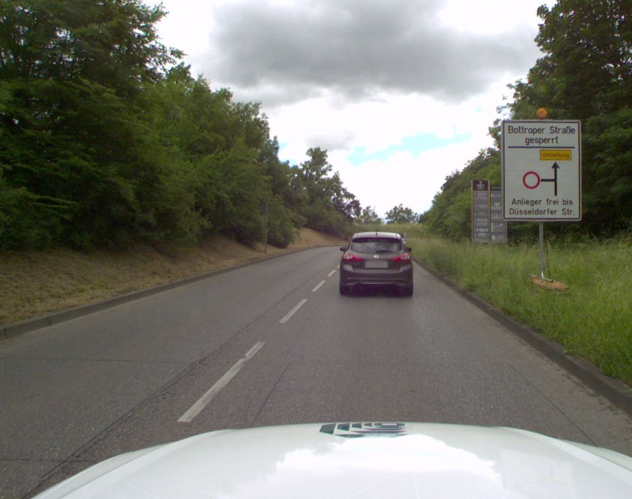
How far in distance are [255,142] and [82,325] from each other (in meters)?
20.7

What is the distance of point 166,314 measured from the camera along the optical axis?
32.1ft

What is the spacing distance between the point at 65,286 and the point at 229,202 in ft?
34.0

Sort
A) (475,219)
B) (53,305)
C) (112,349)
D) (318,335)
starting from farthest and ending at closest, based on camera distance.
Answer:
(475,219) > (53,305) > (318,335) > (112,349)

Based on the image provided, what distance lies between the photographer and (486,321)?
8.76m

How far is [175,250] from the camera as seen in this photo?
766 inches

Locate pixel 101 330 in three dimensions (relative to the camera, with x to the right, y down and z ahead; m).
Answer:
(-3.25, 1.21, 8.33)

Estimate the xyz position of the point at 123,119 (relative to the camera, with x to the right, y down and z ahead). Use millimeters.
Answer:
(-4992, -3382, 14002)

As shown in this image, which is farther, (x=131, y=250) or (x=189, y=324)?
(x=131, y=250)

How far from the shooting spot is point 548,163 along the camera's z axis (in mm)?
10066

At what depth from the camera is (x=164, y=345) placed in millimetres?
7236

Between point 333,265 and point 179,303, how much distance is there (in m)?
12.7

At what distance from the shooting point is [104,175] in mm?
14711

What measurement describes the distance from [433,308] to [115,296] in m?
6.48

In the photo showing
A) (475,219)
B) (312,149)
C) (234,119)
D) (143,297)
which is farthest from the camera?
(312,149)

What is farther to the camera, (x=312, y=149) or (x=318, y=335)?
(x=312, y=149)

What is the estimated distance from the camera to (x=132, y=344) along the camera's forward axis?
24.2 feet

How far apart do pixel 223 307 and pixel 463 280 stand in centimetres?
644

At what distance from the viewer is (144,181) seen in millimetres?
15923

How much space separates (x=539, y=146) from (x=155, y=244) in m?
14.6

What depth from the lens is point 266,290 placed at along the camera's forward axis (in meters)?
13.7

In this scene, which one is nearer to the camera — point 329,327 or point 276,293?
point 329,327

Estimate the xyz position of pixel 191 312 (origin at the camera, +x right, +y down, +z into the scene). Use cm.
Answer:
(-231, 116, 1017)
